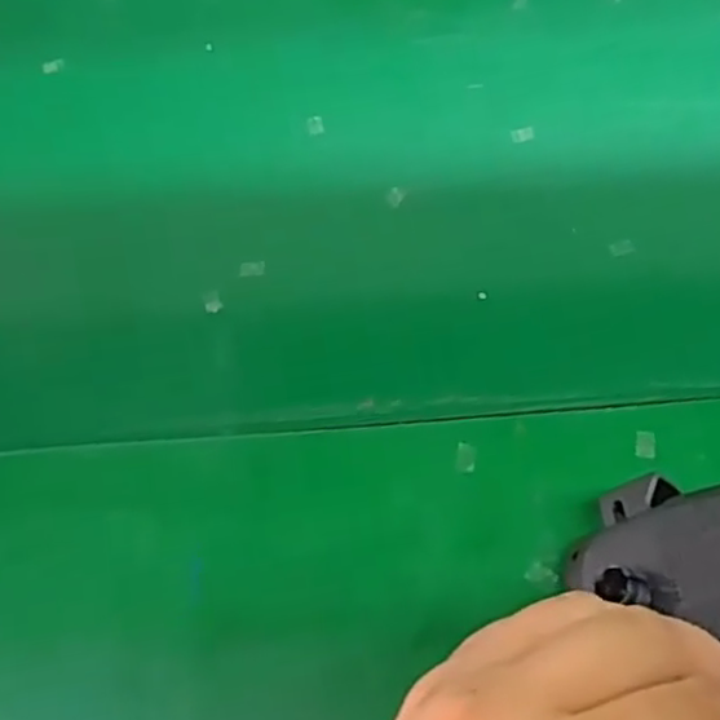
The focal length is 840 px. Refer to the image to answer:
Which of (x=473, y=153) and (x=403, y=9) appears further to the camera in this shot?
(x=403, y=9)

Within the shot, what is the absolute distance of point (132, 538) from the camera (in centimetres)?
36.9

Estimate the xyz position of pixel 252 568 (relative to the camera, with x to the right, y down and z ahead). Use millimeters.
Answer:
(-44, 87, 363)

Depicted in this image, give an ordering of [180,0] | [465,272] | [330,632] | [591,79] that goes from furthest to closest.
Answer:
[180,0], [591,79], [465,272], [330,632]

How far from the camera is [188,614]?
13.98 inches

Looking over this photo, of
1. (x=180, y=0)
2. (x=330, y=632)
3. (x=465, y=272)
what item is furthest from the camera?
(x=180, y=0)

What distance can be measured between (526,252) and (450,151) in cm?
8.0

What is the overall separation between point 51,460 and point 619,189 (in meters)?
0.32

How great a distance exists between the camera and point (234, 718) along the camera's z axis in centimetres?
33.8

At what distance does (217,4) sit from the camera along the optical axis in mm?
543

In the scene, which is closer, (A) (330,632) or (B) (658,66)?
(A) (330,632)

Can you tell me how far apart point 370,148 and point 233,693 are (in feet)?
0.95

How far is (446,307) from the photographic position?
0.43 meters

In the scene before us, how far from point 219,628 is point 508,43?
1.197ft

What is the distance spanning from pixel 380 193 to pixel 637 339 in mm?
161

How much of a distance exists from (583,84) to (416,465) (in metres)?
0.25

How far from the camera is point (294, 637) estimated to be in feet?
1.16

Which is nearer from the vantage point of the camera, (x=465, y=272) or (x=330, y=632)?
(x=330, y=632)

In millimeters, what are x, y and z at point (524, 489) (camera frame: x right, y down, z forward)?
(74, 57, 372)

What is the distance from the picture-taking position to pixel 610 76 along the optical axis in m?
0.48

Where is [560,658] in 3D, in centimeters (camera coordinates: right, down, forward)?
(4.9, 7.2, 20.3)

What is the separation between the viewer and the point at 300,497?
1.238 ft

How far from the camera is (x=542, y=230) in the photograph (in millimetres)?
439
